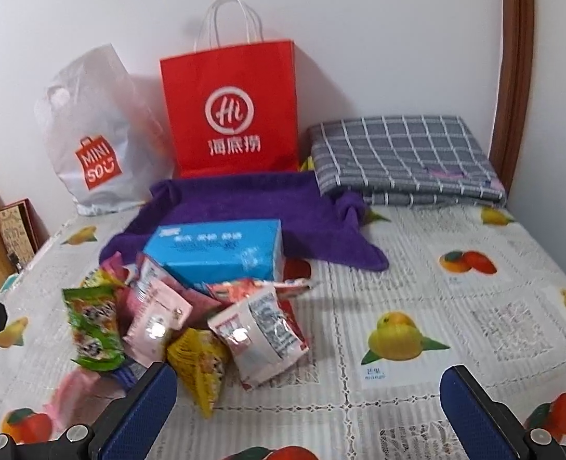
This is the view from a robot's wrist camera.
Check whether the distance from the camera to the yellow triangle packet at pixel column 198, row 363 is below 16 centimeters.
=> no
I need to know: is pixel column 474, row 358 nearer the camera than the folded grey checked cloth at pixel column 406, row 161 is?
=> yes
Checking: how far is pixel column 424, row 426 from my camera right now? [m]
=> 0.192 meters from the camera.
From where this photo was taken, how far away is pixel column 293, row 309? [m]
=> Maybe 0.322 meters.
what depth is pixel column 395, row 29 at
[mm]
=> It's roughly 525 millimeters from the lens.
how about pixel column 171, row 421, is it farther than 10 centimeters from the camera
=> yes
